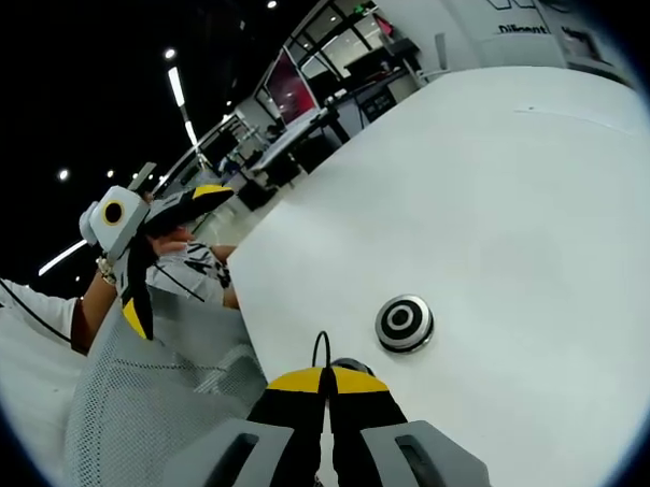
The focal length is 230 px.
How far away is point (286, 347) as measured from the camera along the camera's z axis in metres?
0.217

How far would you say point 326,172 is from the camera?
52.5cm

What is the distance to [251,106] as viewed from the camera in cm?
415.7

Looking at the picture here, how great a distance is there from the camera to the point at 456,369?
0.114 m

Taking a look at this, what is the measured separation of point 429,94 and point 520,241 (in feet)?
2.270

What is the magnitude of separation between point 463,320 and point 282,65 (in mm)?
732

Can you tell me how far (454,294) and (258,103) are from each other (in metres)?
5.309

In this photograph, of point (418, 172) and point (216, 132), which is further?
point (216, 132)

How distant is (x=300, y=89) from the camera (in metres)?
0.545

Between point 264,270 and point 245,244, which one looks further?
point 245,244

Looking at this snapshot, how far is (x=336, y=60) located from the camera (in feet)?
8.824

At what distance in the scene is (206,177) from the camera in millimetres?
4268

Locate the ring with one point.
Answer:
[321,346]

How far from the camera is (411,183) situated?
29.0 cm

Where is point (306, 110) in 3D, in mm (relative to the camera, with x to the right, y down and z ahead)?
(-58, -408, 608)

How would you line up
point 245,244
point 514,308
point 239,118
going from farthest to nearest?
point 239,118
point 245,244
point 514,308

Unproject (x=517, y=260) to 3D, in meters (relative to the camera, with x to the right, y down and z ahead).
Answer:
(0.152, 0.011, 0.133)

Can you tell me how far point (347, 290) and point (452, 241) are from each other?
4.54 inches
